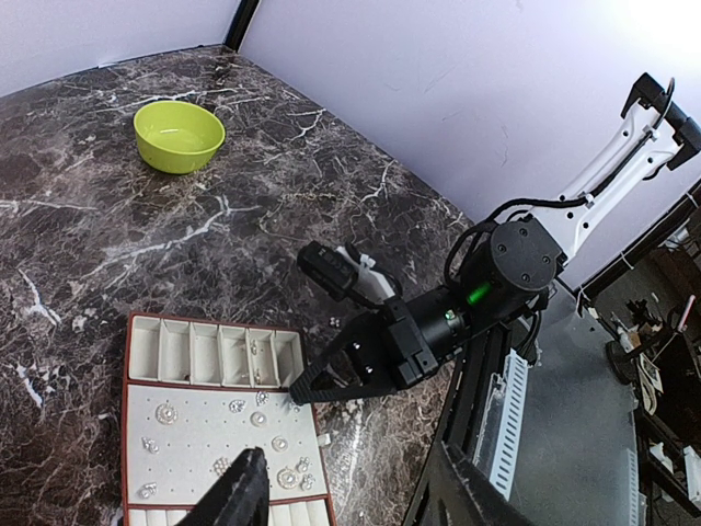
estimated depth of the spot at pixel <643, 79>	25 centimeters
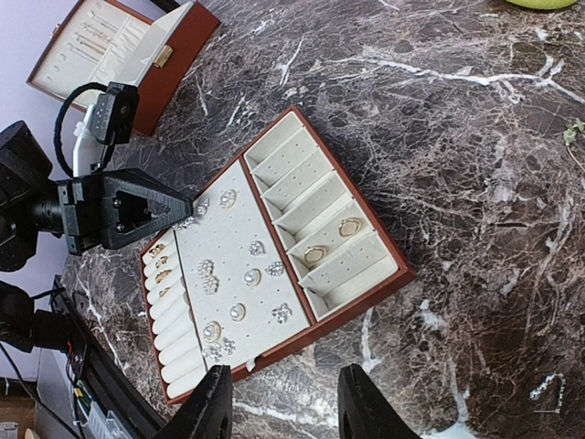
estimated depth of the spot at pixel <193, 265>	24 centimeters
